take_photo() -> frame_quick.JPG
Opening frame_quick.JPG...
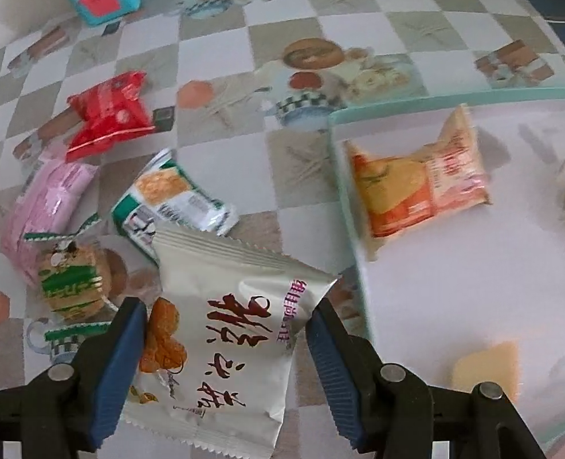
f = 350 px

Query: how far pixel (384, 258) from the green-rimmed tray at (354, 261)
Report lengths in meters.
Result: 0.019 metres.
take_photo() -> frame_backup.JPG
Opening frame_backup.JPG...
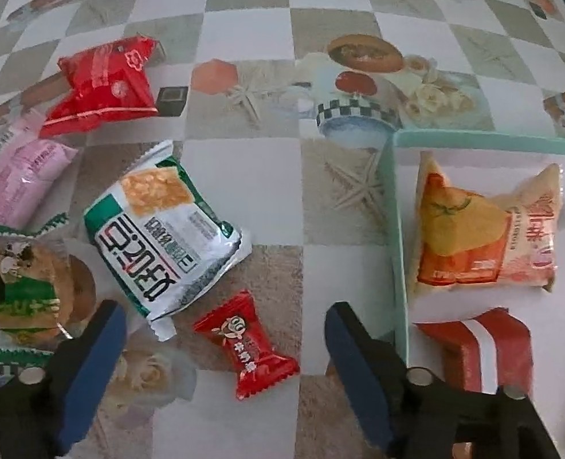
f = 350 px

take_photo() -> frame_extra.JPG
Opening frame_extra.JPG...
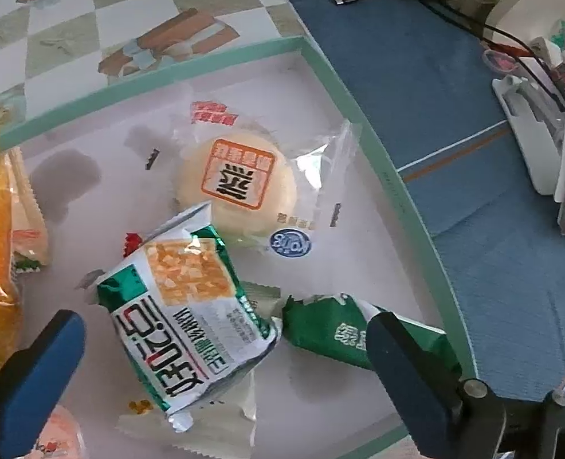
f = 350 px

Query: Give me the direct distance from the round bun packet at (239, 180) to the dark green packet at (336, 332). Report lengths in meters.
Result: 0.075 metres.
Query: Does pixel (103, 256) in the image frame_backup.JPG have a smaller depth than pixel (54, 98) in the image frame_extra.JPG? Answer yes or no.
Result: Yes.
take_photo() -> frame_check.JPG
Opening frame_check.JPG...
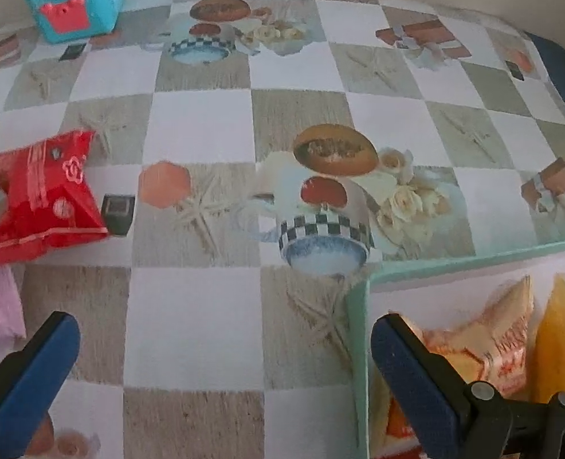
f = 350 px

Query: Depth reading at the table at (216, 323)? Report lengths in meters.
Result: 0.161 metres.
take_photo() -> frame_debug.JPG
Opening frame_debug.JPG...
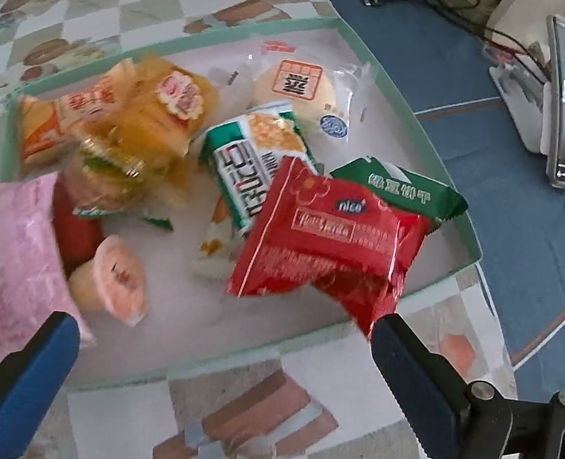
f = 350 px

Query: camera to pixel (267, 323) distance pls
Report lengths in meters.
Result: 0.199 metres.
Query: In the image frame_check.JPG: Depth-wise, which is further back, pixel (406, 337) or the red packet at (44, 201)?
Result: The red packet at (44, 201).
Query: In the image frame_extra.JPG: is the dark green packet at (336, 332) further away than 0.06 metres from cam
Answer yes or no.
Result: Yes.
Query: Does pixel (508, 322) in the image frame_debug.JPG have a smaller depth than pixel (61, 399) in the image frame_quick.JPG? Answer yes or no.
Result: No.
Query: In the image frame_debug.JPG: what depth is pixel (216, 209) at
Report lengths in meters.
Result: 0.201 metres.
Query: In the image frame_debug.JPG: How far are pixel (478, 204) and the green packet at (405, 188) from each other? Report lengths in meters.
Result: 0.104 metres.
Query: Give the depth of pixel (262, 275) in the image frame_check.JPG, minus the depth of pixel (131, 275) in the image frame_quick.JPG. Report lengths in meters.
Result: -0.043 metres.
